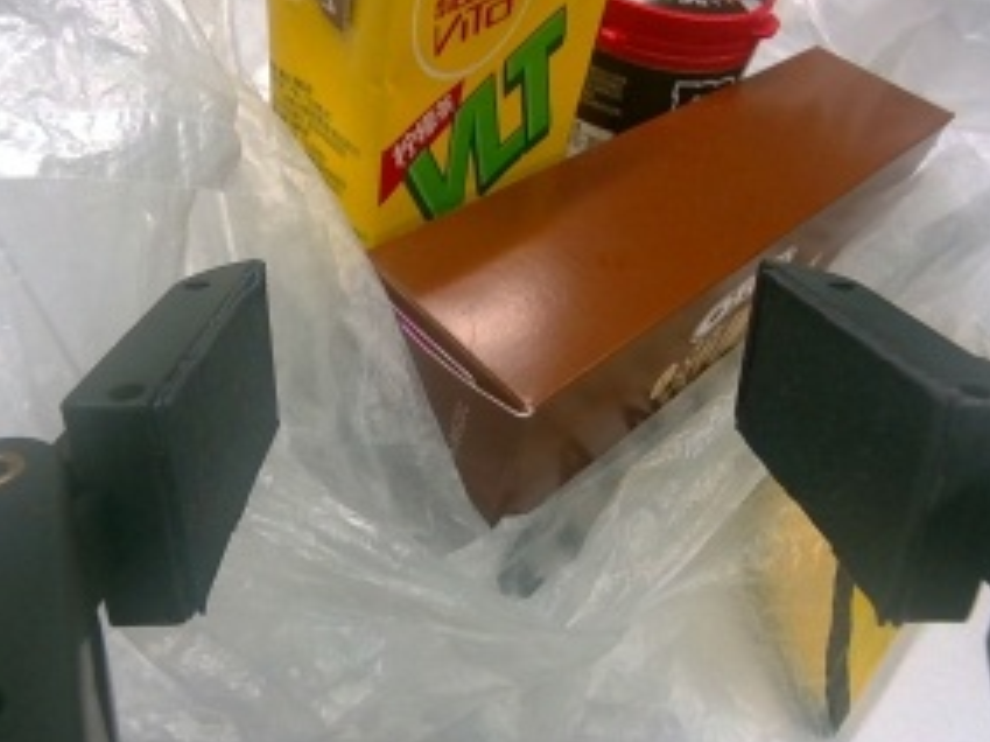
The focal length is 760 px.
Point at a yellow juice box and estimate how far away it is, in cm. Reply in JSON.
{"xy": [432, 54], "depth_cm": 14.6}
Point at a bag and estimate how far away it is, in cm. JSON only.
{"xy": [834, 642], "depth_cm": 15.1}
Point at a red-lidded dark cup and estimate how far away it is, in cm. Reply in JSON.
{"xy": [683, 12], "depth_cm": 20.2}
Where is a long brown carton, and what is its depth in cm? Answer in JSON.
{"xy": [659, 246], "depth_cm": 16.2}
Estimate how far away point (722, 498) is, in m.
0.14
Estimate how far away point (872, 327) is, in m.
0.09
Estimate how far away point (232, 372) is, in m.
0.09
